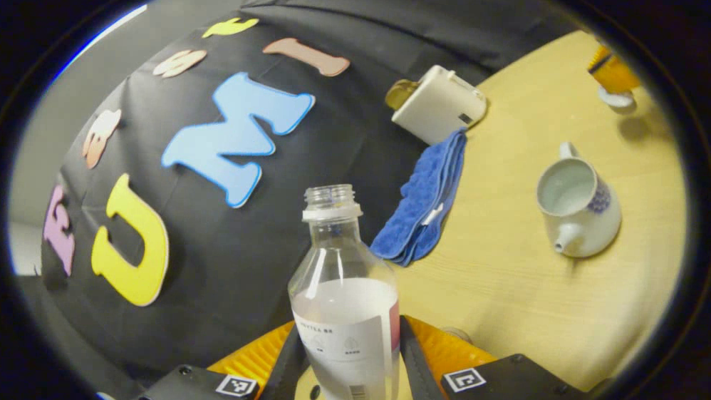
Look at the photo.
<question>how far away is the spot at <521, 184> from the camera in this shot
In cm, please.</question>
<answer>27.0 centimeters</answer>
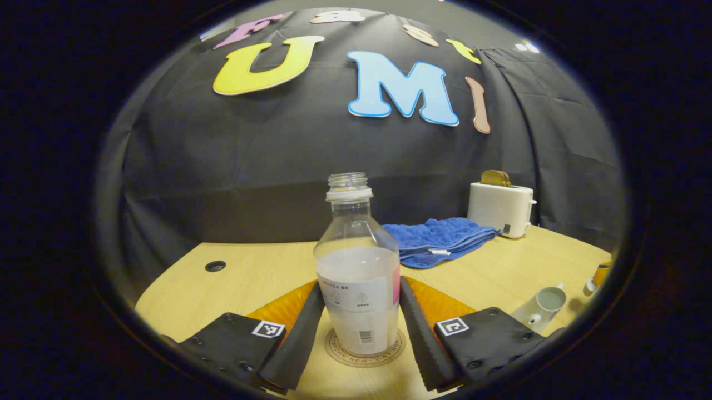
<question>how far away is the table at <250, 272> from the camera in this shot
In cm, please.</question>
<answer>30.8 centimeters</answer>
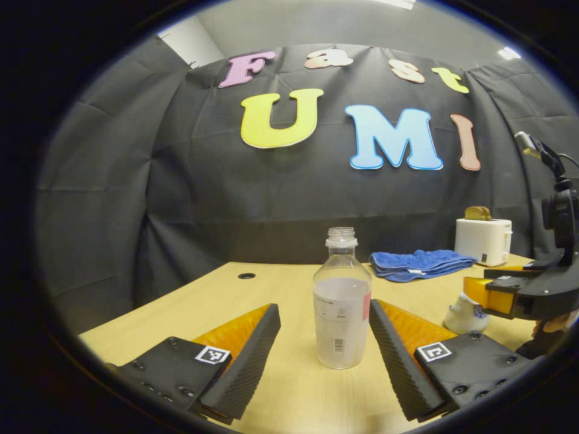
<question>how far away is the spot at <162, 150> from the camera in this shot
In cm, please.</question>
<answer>75.1 centimeters</answer>
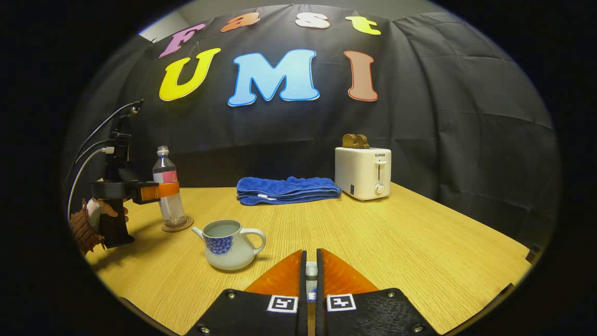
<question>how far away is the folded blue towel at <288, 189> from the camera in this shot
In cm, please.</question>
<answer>53.0 centimeters</answer>
